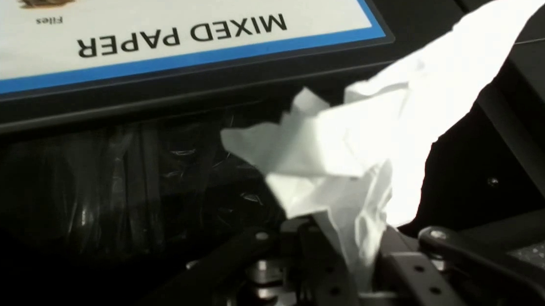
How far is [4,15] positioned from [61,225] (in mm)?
267

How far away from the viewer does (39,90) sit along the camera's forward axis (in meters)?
0.221

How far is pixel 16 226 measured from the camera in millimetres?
354

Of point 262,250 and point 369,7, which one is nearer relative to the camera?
point 262,250

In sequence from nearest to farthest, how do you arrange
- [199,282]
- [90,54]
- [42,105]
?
[199,282] → [42,105] → [90,54]

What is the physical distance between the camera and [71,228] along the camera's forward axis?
444mm

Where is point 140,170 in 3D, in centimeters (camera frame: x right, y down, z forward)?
(-22.0, 2.9, 58.8)

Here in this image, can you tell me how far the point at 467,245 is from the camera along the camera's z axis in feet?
0.379

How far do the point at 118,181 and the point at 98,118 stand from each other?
0.367 m

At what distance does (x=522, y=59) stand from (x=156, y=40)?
0.904 ft

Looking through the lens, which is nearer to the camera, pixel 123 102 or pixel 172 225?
pixel 123 102

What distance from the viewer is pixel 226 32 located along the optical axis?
263 mm

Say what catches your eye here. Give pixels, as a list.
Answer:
- crumpled white paper (361, 142)

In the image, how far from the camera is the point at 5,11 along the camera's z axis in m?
0.252

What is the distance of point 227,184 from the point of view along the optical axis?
0.605m

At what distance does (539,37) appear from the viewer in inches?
11.90

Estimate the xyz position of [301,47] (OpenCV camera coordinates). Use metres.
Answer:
(0.021, -0.076, 0.264)

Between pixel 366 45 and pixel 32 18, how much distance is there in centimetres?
24.2
